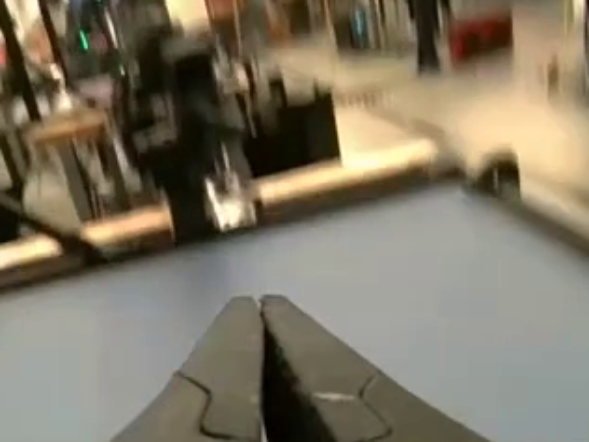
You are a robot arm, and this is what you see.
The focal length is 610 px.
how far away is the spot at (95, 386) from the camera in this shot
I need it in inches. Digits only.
21.6

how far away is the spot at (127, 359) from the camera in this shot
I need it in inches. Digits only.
23.1

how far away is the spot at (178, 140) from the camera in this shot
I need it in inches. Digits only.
23.9

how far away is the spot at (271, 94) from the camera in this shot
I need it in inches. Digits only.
27.4

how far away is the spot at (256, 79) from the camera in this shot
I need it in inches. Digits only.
26.9

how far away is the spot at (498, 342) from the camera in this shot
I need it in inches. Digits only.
20.8

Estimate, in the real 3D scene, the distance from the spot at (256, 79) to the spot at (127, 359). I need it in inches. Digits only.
13.1

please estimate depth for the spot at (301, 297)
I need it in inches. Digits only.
25.6

